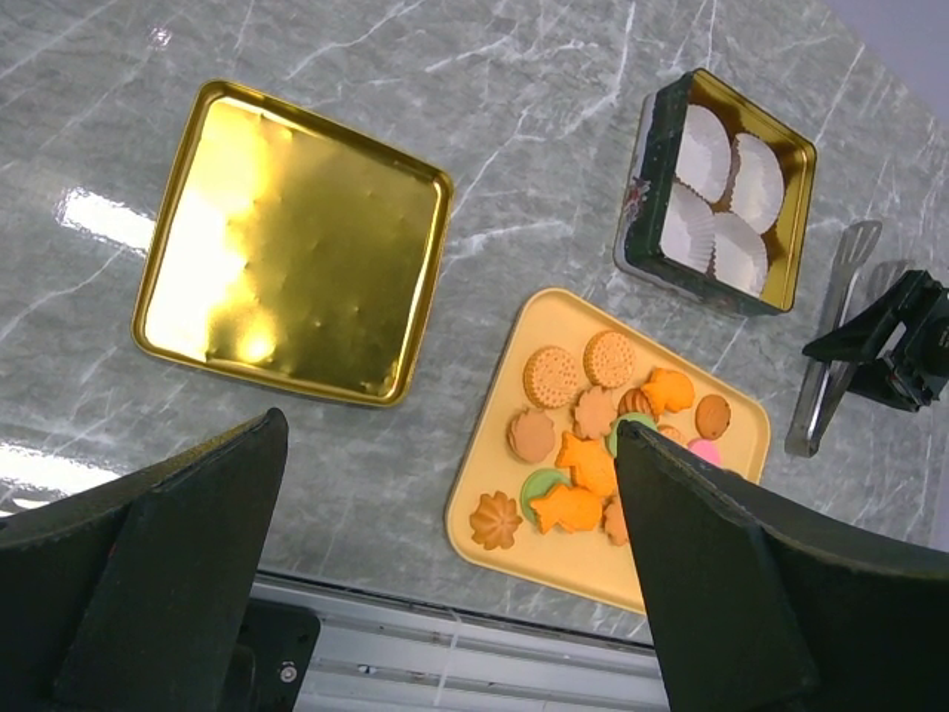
Question: Which side of centre, right or left, is the only one the tray near column 291, row 266 is absent from?
Answer: Right

Question: Would a rule saying the gripper must be to the left of the orange cookie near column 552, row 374, in the camera's view, be satisfied?
Answer: Yes

Question: If the camera had to dodge the tray near column 291, row 266, which way should it dodge, left or right?
Answer: Right

Question: Were the orange cookie dragged directly toward the gripper, would it drift right or left in this view?
Answer: Left

